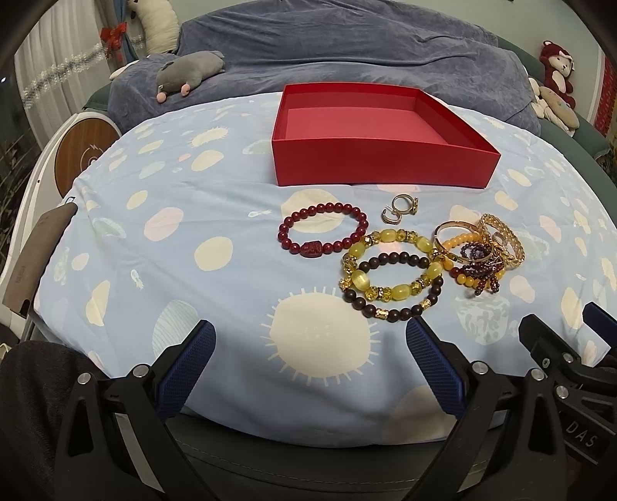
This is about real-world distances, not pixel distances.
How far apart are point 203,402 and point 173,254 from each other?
0.12 meters

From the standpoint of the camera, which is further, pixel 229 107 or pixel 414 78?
pixel 414 78

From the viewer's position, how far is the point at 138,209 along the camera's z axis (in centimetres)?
22.3

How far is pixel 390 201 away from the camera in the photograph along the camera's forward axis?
20.3 centimetres

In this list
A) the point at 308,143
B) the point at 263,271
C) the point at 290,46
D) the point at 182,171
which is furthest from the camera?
the point at 290,46

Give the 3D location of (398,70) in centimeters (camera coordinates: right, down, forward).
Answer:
(44.0, -88.3, 85.3)

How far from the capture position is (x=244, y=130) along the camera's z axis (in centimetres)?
31.6

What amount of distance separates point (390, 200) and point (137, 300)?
0.23 m

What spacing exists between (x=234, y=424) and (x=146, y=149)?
0.45 metres

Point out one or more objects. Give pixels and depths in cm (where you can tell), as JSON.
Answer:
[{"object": "ring", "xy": [404, 203]}, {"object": "dark bead bracelet", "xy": [395, 315]}, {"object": "grey plush toy", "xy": [189, 73], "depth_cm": 75.1}, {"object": "red bead bracelet", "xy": [322, 233]}, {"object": "blue spotted cloth", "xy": [193, 216], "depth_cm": 20.6}, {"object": "yellow bead bracelet", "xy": [391, 266]}]

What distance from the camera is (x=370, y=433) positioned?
9.9cm

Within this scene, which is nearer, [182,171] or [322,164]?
[322,164]

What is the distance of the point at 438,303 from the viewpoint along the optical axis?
5.60 inches

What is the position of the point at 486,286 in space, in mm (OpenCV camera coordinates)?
(135, 27, 143)

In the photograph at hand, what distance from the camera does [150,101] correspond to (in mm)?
772

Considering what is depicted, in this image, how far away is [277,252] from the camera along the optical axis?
0.17 m

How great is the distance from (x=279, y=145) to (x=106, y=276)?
198mm

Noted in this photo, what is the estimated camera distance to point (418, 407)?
10.1 cm
